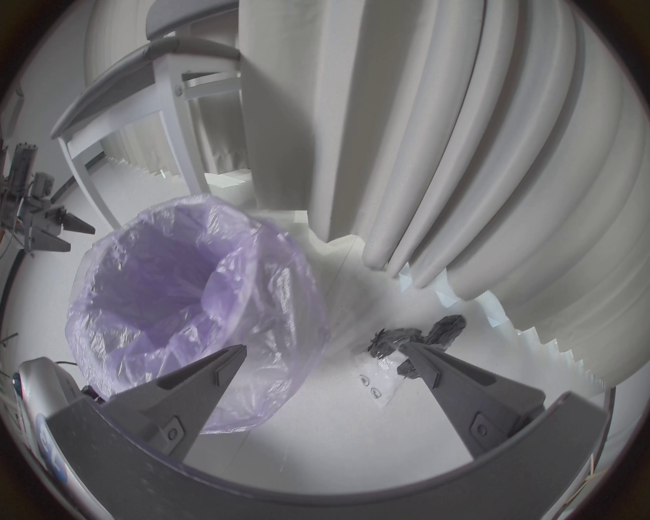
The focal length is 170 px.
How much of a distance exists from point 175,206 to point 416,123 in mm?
343

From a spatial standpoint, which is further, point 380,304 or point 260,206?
point 260,206

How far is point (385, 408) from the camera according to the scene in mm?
261

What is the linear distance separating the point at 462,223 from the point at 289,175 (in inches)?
15.78

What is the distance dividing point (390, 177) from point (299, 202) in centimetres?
28.7

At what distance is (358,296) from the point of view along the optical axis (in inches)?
15.61

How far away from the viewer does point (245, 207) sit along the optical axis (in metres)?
0.553

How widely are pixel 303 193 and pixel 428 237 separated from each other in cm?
34.0

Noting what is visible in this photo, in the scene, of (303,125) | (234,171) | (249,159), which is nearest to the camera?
(303,125)

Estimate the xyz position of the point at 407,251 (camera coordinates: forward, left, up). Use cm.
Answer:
(33.2, -16.7, 2.0)

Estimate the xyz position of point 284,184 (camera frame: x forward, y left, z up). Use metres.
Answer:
(0.441, 0.109, 0.206)

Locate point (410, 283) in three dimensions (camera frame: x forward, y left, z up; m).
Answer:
(0.428, -0.225, -0.059)

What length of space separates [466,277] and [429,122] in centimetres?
36.3

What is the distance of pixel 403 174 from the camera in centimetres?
24.3

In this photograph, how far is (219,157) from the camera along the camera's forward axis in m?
0.551

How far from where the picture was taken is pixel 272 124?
1.014ft

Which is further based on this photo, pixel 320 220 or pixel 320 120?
pixel 320 220

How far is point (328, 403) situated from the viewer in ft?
0.861

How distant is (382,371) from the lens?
0.250 meters

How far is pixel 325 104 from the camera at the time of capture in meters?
0.231

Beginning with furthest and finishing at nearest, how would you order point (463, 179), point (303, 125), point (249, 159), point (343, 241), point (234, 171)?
point (234, 171), point (343, 241), point (249, 159), point (303, 125), point (463, 179)

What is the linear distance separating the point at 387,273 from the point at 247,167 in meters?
0.671

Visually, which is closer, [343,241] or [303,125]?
[303,125]
